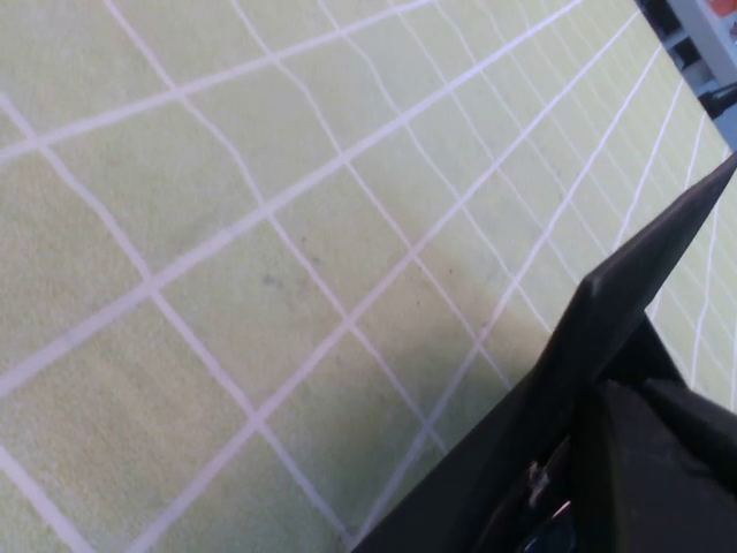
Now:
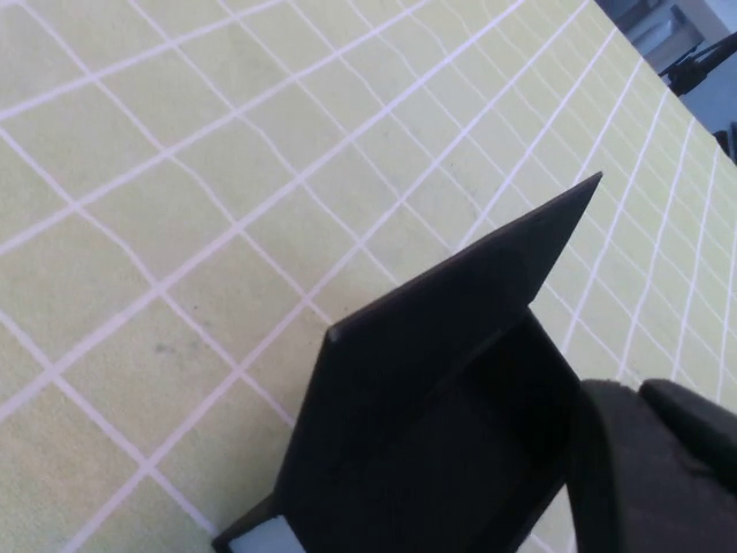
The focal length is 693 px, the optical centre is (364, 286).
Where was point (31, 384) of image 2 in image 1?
[127, 295]
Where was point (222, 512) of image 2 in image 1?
[336, 489]
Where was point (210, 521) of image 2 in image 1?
[324, 499]
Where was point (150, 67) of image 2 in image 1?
out of view
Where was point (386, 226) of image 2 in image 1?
[484, 190]
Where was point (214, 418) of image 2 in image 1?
[326, 373]
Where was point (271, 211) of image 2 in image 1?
[376, 147]
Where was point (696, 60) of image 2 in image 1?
[715, 95]
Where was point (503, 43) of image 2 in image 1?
[574, 31]
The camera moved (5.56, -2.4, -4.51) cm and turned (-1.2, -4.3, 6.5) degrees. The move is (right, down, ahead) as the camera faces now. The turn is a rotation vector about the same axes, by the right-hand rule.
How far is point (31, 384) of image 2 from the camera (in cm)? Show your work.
Same point in image 1: (127, 295)
Lens distortion: small
Corrected for the turn = (127, 295) rotated by (1.2, 4.3, -6.5) degrees = (185, 304)
Shift in x = 185 − 31 = 154 px
Pixels from centre = 185 − 364 = -179 px
Depth = (focal length × move right − pixels from centre × move ahead) ÷ shift = (693 × 5.56 − (-179) × (-4.51)) ÷ 154 = (3853.08 − 807.29) ÷ 154 = 3045.79 ÷ 154 = 19.8 cm
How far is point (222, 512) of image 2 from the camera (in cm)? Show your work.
Same point in image 1: (336, 489)
Lens distortion: small
Corrected for the turn = (336, 489) rotated by (1.2, 4.3, -6.5) degrees = (410, 472)
Shift in x = 410 − 222 = 188 px
Pixels from centre = 410 − 364 = 46 px
Depth = (focal length × move right − pixels from centre × move ahead) ÷ shift = (693 × 5.56 − 46 × (-4.51)) ÷ 188 = (3853.08 − (-207.46)) ÷ 188 = 4060.54 ÷ 188 = 21.6 cm
